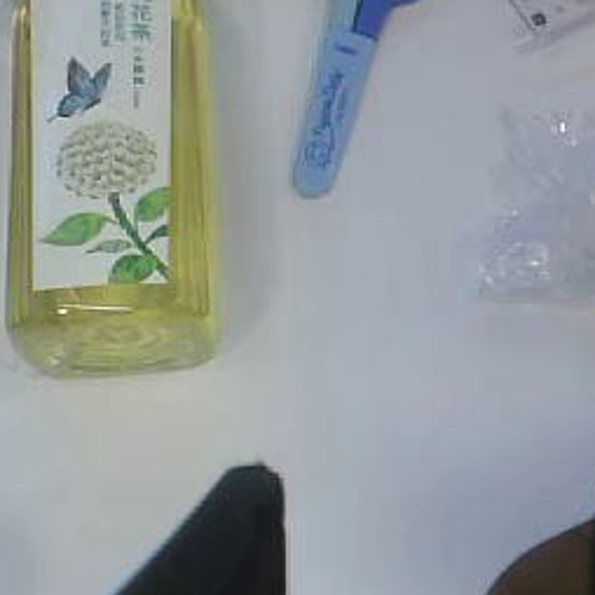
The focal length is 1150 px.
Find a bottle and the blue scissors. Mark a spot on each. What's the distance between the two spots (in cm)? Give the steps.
Bottle: at (115, 115), depth ~ 34.8 cm
Blue scissors: at (350, 45), depth ~ 43.5 cm
Offset in the image plane ~ 7.5 cm
Depth offset = 43.5 - 34.8 = 8.7 cm
Total distance = sqrt(offset in the image plane**2 + depth offset**2) = sqrt(7.5**2 + 8.7**2) = 11.5 cm
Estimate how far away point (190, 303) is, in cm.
33.9
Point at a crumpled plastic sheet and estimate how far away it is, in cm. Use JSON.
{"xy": [572, 209], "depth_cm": 42.7}
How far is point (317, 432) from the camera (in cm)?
38.5
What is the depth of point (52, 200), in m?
0.337
